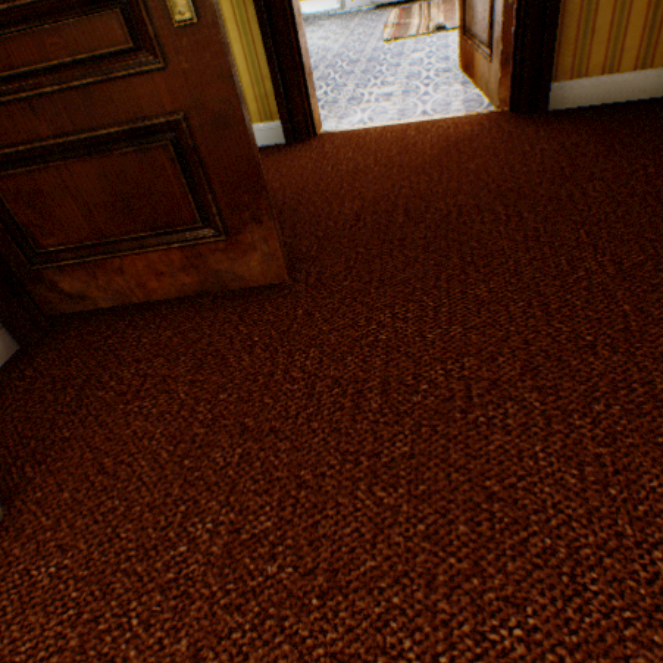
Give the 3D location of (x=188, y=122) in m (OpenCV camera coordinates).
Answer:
(-0.48, -0.70, 1.55)

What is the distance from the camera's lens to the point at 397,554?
3.53 ft

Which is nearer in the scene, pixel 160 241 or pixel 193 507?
pixel 193 507

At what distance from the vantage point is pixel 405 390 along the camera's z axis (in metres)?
1.43

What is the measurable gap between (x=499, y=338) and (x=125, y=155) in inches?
55.7

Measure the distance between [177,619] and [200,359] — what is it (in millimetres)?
856

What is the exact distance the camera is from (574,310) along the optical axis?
1.57 meters

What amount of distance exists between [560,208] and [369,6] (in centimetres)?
736

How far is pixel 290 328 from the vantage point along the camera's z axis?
5.72 feet

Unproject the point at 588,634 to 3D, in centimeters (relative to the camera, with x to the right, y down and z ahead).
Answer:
(48, 57, 91)

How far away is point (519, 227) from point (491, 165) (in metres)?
0.65

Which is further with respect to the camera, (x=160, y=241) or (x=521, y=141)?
(x=521, y=141)

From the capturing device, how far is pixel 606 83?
274cm

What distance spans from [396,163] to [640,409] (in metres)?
1.91

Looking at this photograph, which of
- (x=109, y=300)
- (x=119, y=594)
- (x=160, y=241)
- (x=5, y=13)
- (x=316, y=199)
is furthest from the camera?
(x=316, y=199)

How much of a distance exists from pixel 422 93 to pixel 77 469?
348 cm

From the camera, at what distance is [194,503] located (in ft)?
4.12

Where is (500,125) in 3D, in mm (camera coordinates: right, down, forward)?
(1017, -1248, 2855)

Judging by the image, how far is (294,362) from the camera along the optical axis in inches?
63.1

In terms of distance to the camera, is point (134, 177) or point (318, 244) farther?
point (318, 244)

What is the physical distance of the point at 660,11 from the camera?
8.18 ft

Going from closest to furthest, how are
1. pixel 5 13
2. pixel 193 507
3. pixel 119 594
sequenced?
pixel 119 594, pixel 193 507, pixel 5 13

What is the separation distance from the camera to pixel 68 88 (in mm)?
1470
